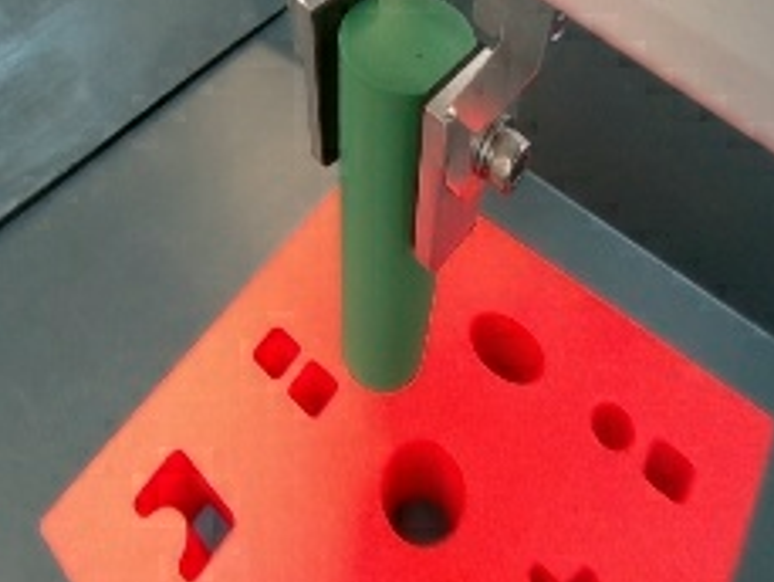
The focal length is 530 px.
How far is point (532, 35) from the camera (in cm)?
10.5
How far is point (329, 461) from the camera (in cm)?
23.1
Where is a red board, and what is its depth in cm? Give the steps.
Location: (552, 516)
Endpoints: (99, 456), (765, 456)
Span in pixels = 765 - 99 = 666 px
Actual span ≈ 29.1 cm
Distance from the camera = focal length * actual span / span in pixels = 530 * 29.1 / 666 = 23.2 cm
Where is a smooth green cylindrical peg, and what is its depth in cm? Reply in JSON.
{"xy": [393, 49], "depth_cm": 12.5}
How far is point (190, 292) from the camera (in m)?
0.342
